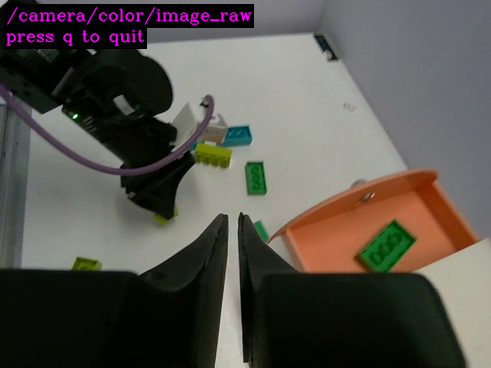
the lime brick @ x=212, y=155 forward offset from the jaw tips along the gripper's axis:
29.9 cm.
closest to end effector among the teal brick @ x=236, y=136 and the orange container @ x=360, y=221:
The orange container.
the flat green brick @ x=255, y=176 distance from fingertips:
39.9 cm.
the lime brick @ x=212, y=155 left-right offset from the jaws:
5.4 cm left.
